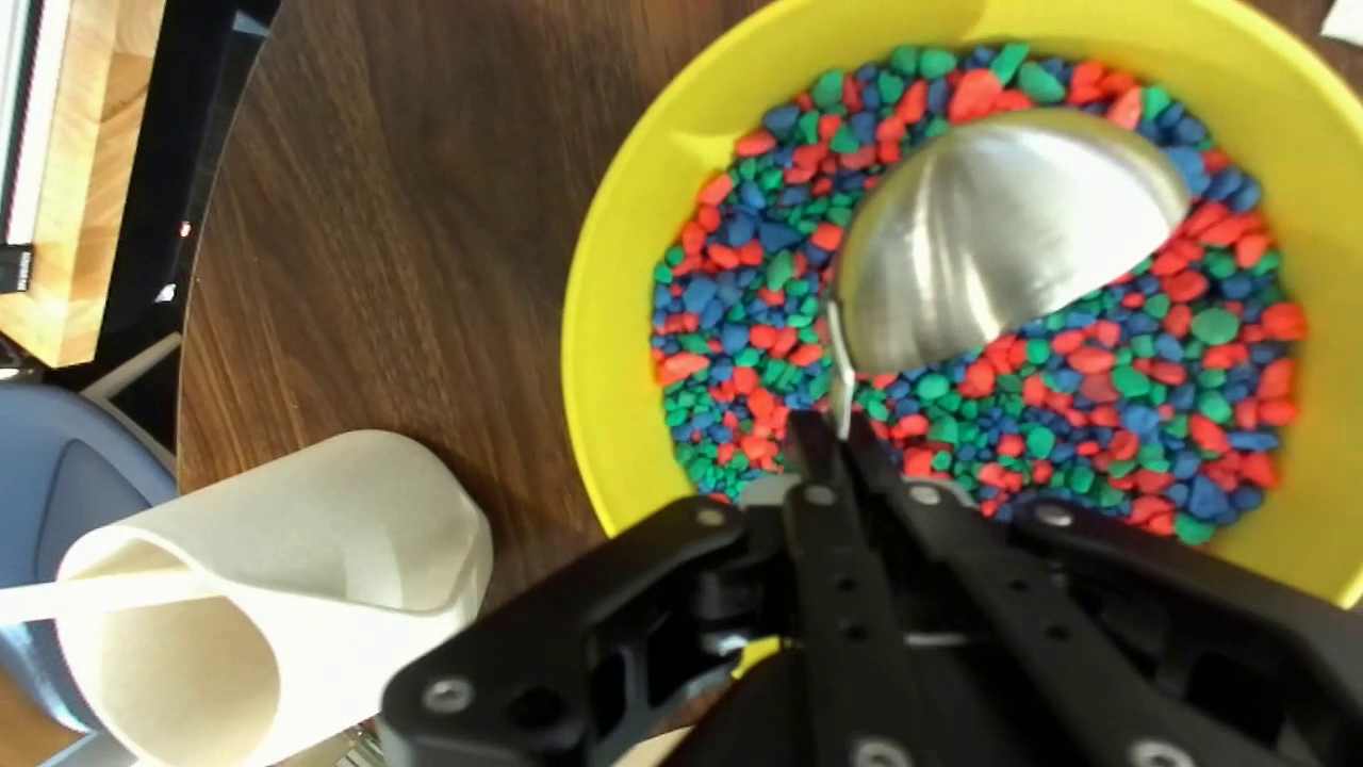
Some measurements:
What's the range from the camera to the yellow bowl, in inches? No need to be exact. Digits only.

8

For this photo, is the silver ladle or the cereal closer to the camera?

silver ladle

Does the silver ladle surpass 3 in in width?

No.

